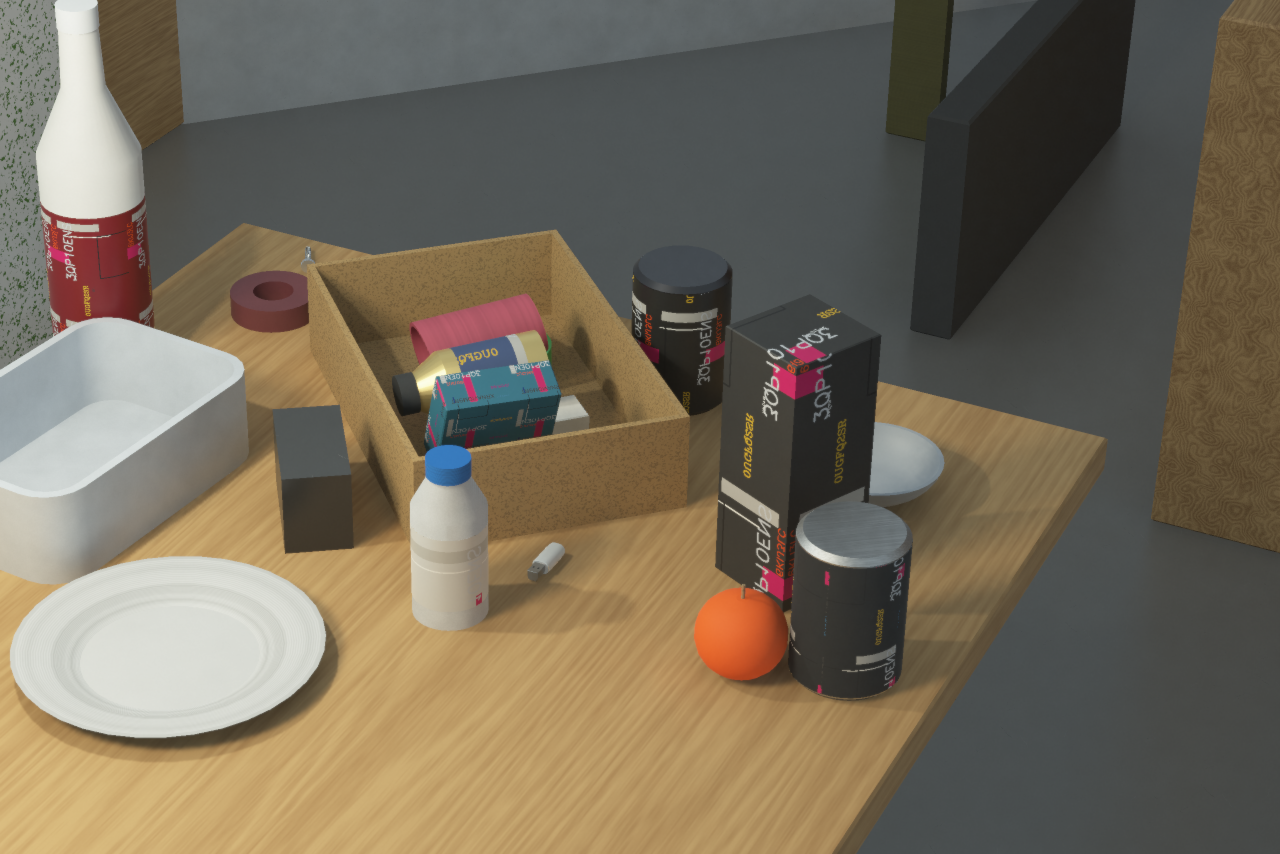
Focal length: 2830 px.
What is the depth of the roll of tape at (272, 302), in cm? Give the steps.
Real size ≈ 6.0 cm
Endpoints: (230, 302), (307, 302)
Size in pixels = 307 − 230 = 77 px
Depth = focal length × real size / size in pixels = 2830 × 6.0 / 77 = 220.5 cm
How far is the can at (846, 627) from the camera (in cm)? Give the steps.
Real size ≈ 12.7 cm
Endpoints: (840, 699), (857, 502)
Size in pixels = √((857 − 840)² + (699 − 502)²) = 198 px
Depth = focal length × real size / size in pixels = 2830 × 12.7 / 198 = 181.5 cm
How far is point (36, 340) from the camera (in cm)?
244.7
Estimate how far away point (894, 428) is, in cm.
206.5
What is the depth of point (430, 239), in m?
4.41
